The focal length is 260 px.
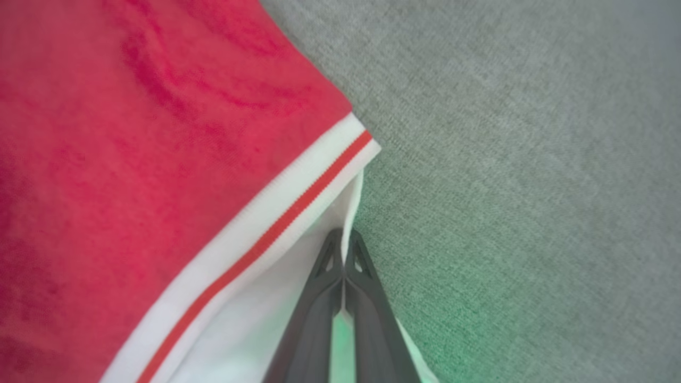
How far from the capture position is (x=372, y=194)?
0.100 m

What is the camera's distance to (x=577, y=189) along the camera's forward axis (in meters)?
0.100

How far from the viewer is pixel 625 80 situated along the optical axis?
10.3 cm

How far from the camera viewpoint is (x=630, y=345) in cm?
9.9

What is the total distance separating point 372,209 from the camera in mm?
100

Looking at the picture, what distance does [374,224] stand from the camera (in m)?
0.100
